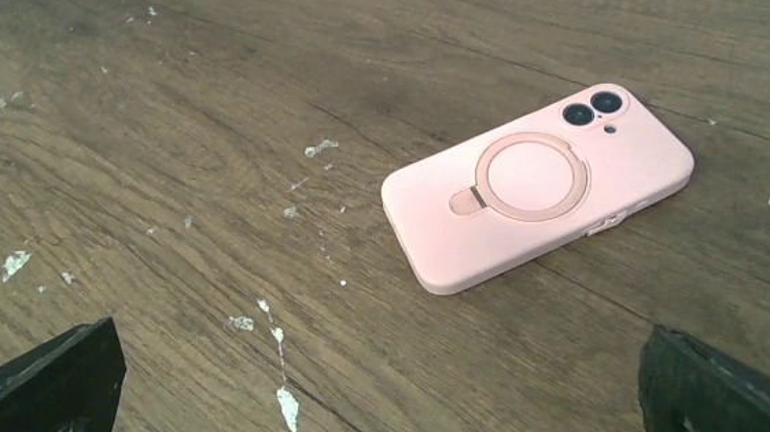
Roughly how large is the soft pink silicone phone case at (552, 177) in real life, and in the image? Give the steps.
Physical size ~ 15.1 cm
Edge pixels: (401, 242), (666, 129)
Size in pixels = sqrt((666 - 401)**2 + (242 - 129)**2) = 288 px
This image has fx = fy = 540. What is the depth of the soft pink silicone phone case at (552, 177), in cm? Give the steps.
Distance = focal length * physical size / size in pixels = 540 * 15.1 / 288 = 28.3 cm
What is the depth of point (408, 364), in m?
0.247
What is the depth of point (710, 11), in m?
0.341
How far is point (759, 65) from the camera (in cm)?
30.9
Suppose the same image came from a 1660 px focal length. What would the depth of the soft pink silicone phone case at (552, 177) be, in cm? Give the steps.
Distance = focal length * physical size / size in pixels = 1660 * 15.1 / 288 = 87.0 cm
